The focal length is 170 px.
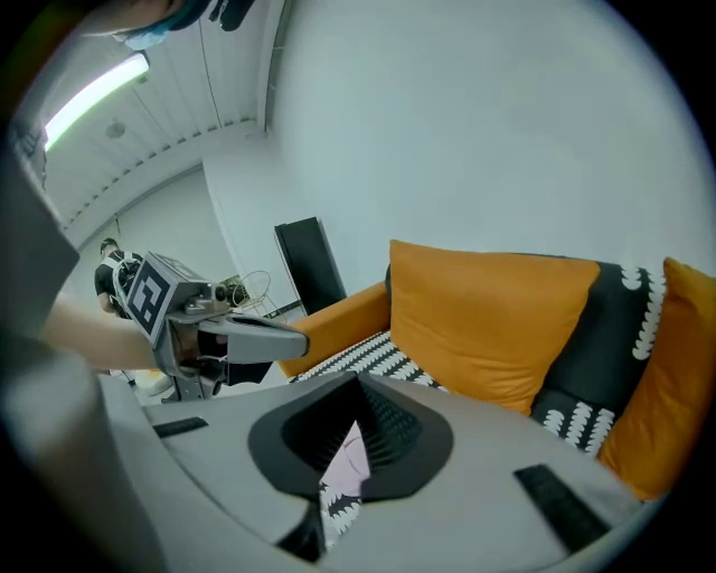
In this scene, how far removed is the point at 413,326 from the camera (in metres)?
0.435

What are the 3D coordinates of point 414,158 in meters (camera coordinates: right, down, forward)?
(0.203, -0.458, 0.513)

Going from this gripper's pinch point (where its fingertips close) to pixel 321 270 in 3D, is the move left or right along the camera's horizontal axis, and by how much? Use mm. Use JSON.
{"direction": "left", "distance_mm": 336}

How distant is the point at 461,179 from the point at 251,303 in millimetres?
2642

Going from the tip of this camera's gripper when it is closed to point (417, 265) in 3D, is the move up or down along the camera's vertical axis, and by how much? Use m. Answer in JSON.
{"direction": "up", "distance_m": 0.100}

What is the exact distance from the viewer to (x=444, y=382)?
33.7 centimetres

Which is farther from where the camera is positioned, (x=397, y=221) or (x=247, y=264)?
(x=247, y=264)

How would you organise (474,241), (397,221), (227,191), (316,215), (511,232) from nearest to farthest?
(511,232) < (474,241) < (397,221) < (316,215) < (227,191)

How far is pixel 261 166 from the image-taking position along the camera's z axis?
6.526 ft

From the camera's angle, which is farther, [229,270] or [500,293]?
[229,270]

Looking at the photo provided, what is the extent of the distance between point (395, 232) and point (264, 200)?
7.408 feet

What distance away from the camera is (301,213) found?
1.800 m

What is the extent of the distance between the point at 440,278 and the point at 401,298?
0.500ft

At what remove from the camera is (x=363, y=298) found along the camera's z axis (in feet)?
2.198

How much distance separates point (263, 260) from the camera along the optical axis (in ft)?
7.395

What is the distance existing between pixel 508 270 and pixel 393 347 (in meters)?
0.425

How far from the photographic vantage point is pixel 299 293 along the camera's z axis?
4.984ft

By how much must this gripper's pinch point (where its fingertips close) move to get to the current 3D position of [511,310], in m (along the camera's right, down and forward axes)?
(0.263, -0.009, 0.116)

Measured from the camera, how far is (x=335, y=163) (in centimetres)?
92.4

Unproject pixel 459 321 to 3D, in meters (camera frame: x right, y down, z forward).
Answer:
(0.204, 0.076, 0.308)

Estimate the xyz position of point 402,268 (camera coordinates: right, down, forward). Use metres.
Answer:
(0.124, -0.046, 0.469)

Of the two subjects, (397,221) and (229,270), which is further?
(229,270)

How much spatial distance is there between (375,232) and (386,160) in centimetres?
36.5

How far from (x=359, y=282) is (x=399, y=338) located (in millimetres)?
777

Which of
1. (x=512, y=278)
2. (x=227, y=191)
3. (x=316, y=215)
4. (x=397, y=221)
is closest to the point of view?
(x=512, y=278)

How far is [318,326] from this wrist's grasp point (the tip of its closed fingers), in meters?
0.497

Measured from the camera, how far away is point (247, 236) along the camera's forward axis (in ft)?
6.925
